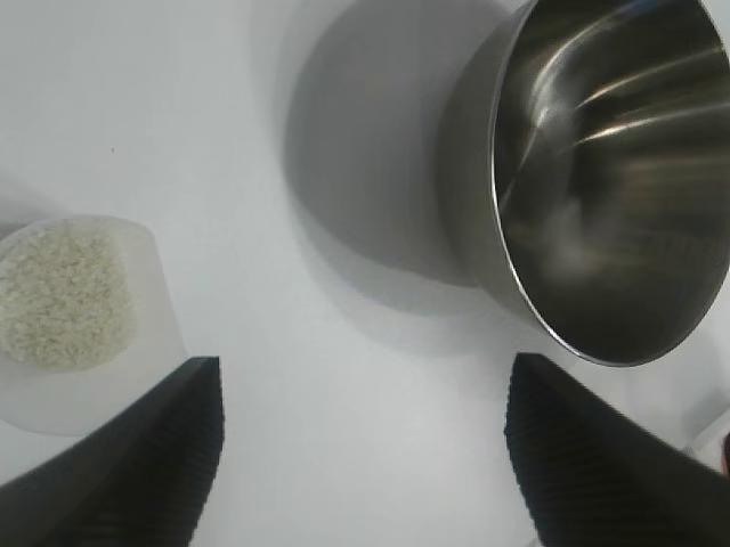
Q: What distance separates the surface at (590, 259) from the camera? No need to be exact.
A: 36 cm.
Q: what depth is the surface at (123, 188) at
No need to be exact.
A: 26 cm.
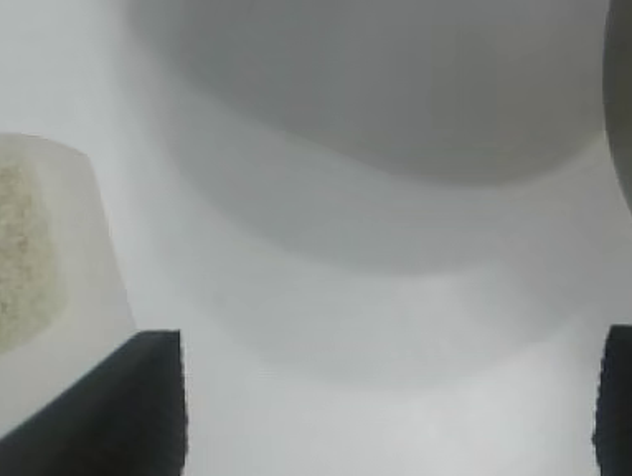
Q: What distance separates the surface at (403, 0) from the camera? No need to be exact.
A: 31 cm.
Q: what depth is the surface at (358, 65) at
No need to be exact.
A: 31 cm.
